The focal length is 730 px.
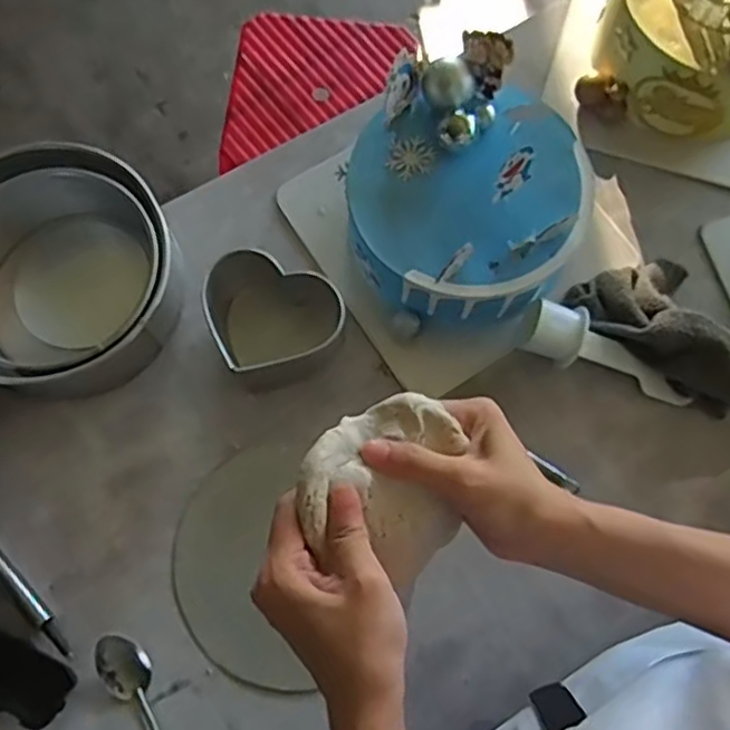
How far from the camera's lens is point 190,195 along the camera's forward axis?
0.73 m

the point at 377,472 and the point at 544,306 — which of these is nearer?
the point at 377,472

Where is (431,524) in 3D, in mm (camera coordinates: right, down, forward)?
(35, 83, 379)

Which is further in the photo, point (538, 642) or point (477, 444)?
point (538, 642)

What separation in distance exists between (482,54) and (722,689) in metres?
0.54

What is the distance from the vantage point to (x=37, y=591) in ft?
2.06

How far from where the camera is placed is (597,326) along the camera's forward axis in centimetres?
66.2

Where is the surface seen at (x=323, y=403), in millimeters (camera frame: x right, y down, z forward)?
(-39, 36, 685)

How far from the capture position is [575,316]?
65.1cm

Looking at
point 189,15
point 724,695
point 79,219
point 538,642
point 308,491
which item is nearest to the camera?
point 724,695

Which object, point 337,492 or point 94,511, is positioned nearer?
point 337,492

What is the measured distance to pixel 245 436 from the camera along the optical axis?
26.13 inches

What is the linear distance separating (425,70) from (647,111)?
0.25m

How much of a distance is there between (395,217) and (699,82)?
0.31 meters

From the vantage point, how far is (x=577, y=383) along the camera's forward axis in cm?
67.2

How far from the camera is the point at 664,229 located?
727 millimetres

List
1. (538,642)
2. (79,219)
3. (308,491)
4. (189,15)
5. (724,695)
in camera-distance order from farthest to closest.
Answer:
(189,15)
(79,219)
(538,642)
(308,491)
(724,695)

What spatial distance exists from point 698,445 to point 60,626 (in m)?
0.59

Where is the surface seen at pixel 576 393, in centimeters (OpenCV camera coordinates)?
(19.5, 2.6, 67.1)

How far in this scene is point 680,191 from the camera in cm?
74.0

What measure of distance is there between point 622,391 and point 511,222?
18.7cm

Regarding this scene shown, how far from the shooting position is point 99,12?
1614mm

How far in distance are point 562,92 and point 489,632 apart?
1.792ft
